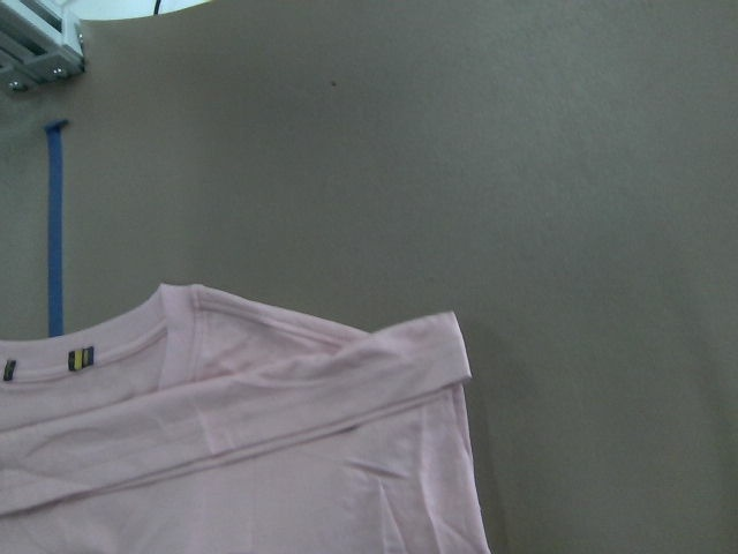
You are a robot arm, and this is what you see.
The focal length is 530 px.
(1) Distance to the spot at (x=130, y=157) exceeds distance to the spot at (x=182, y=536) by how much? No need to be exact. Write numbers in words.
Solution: Five centimetres
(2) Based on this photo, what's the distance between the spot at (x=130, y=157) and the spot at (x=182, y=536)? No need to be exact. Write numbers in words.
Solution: Twenty-two centimetres
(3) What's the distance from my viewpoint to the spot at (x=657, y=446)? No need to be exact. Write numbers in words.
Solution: Twenty-three centimetres
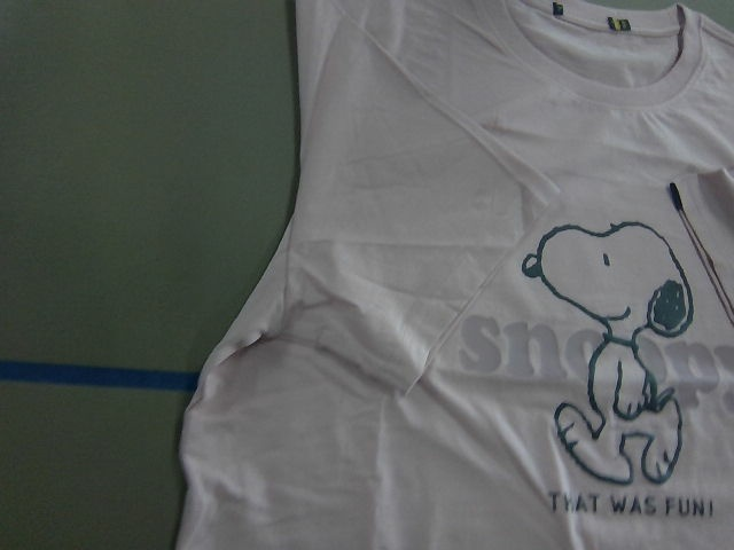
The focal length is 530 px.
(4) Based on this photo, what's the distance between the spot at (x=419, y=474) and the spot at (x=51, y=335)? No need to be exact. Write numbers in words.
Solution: Twenty-one centimetres
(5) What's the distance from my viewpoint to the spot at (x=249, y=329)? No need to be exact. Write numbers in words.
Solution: Twenty-nine centimetres
